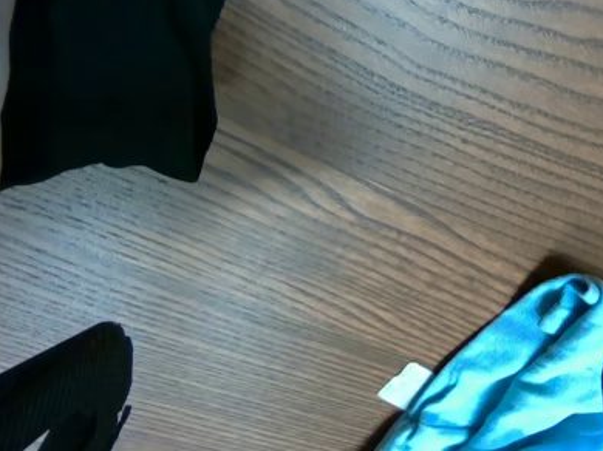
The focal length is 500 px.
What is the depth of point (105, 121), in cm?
11.8
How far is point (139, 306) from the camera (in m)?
0.205
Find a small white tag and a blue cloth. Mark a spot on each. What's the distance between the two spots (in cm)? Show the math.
Small white tag: at (402, 388), depth ≈ 25.6 cm
Blue cloth: at (512, 399), depth ≈ 25.1 cm
Gap across the image ≈ 5.5 cm
Depth gap = 25.6 - 25.1 = 0.5 cm
Distance = √(gap across the image² + depth gap²) = √(5.5² + 0.5²) = 5.5 cm
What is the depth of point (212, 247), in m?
0.202
